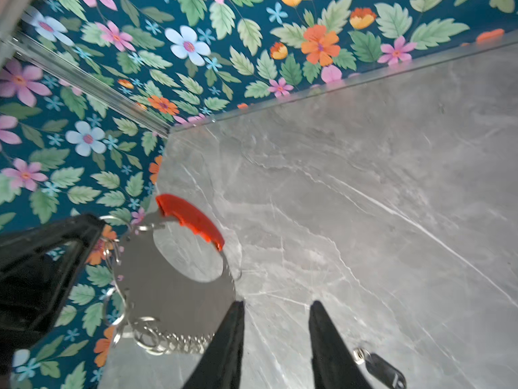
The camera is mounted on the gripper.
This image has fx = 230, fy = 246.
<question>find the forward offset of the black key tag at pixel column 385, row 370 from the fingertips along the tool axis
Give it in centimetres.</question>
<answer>9.5 centimeters.</answer>
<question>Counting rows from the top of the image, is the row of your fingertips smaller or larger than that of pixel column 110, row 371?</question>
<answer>Smaller.</answer>
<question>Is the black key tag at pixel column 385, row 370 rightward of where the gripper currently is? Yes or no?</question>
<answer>Yes.</answer>
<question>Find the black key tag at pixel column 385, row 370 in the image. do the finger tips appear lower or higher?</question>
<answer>Higher.</answer>
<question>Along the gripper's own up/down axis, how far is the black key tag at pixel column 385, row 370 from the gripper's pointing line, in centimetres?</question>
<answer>24.6 centimeters down.</answer>
